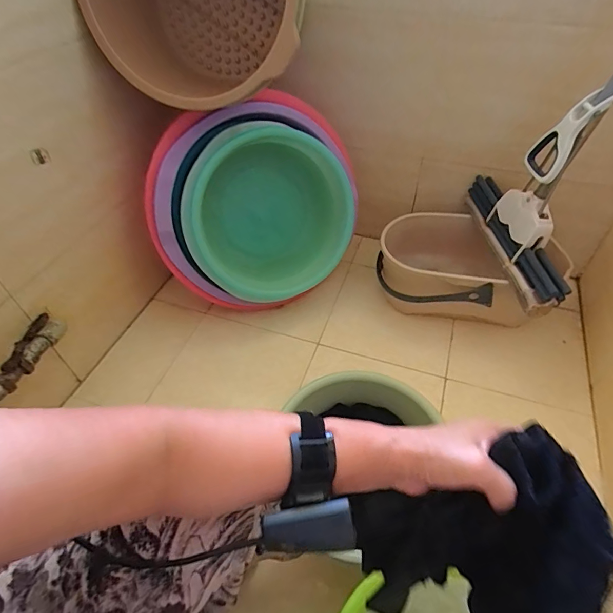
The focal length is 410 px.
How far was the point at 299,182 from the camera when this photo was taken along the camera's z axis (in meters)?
0.928

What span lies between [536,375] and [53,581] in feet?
2.982

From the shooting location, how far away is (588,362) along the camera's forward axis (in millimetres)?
895

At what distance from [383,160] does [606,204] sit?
530mm

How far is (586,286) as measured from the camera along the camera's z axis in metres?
1.009

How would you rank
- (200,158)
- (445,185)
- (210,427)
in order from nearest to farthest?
(210,427)
(200,158)
(445,185)

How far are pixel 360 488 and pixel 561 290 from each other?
607 mm

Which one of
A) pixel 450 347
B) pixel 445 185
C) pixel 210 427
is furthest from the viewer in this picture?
pixel 445 185

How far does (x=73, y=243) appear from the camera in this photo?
819 millimetres

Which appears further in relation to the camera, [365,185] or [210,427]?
[365,185]

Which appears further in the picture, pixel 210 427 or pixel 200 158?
pixel 200 158

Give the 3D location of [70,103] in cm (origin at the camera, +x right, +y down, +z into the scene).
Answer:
(-39.5, -34.1, 69.0)

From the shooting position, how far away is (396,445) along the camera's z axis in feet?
1.082

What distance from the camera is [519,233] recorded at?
2.687 ft

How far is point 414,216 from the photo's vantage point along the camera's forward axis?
98.1 centimetres

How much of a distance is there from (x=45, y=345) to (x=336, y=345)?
1.892ft

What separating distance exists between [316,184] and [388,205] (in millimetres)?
274

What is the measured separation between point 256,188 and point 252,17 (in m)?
0.346

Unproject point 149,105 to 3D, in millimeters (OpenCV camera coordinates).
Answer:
(-295, -379, 771)

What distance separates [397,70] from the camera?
87.4 centimetres

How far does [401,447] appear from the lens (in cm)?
32.8

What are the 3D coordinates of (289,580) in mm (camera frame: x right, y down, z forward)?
(-25, 421, 632)
